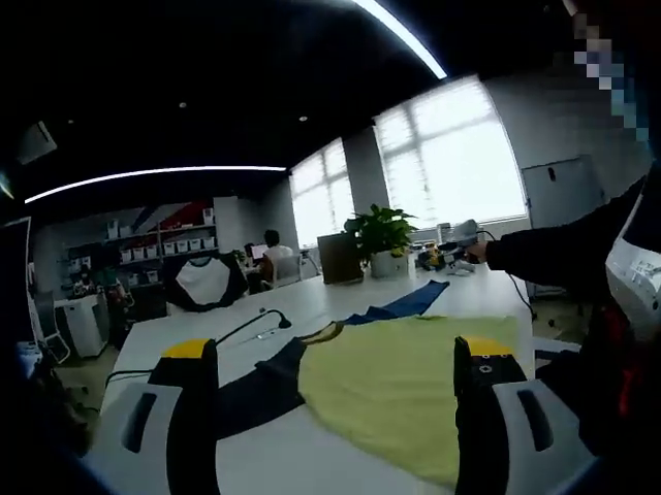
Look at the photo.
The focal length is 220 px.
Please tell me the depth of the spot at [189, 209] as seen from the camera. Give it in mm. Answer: Close to 4335 mm.
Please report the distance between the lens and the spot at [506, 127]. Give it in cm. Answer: Maybe 154.0 cm.
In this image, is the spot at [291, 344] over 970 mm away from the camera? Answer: Nope
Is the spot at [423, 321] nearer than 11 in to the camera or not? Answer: Nope
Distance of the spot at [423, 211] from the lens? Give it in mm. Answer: Roughly 2552 mm from the viewpoint.
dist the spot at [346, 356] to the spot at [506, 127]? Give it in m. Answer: Somewhere around 2.605 m.
